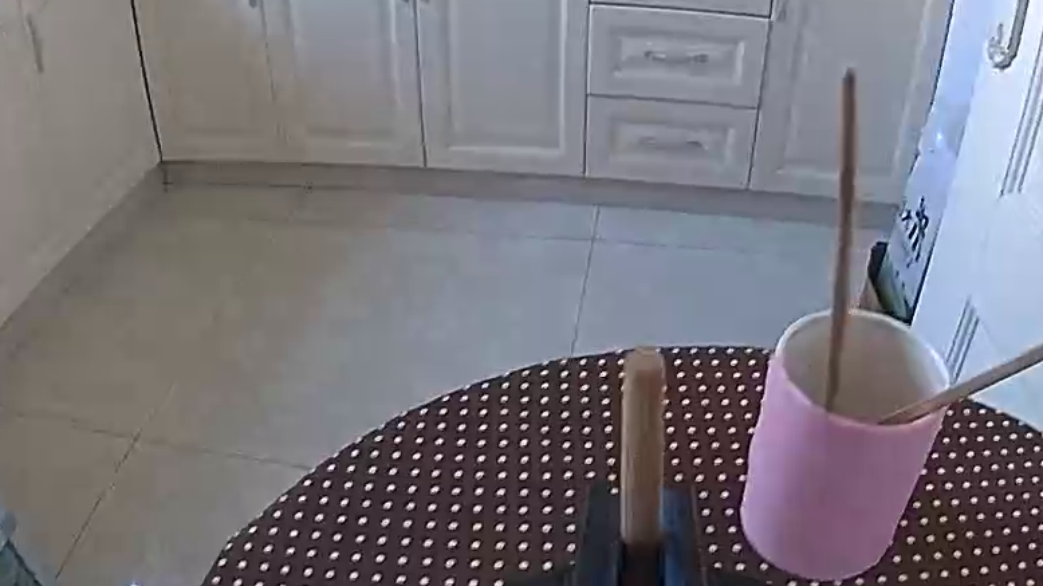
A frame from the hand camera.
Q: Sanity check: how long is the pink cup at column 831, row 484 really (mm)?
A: 130
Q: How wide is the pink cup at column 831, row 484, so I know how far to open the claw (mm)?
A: 76
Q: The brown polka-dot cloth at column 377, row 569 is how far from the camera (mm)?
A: 372
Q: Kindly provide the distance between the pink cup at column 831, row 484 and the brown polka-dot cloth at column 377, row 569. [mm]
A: 216
